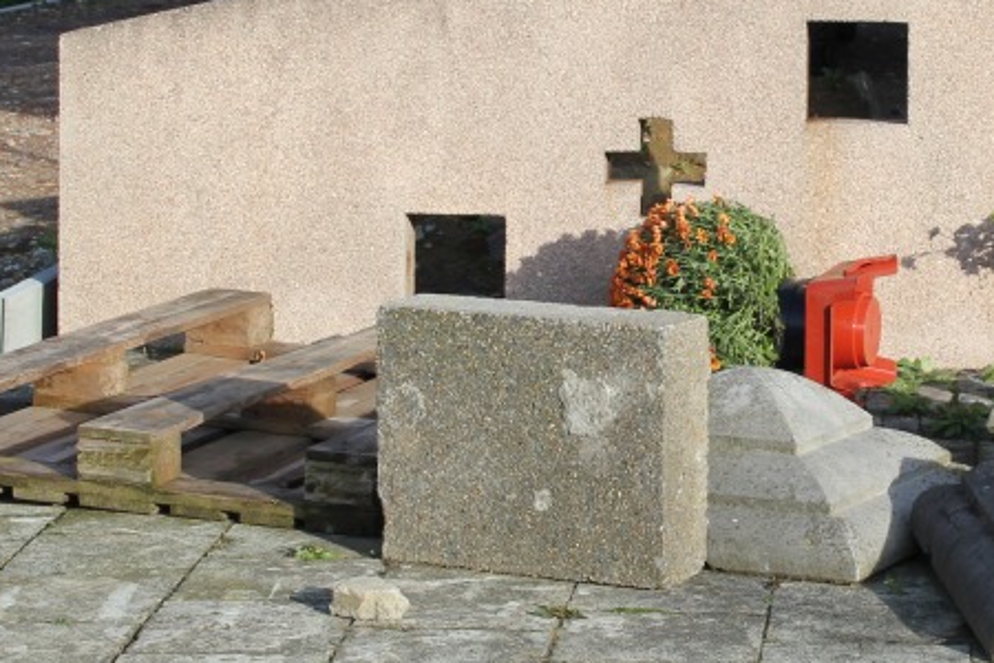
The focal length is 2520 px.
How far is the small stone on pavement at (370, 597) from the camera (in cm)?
603.9
